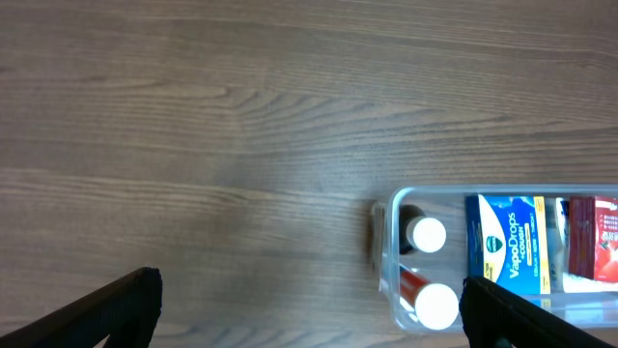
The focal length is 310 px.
axial distance tip to the red box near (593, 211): 203mm
the red box horizontal offset from tool tip: right by 295mm
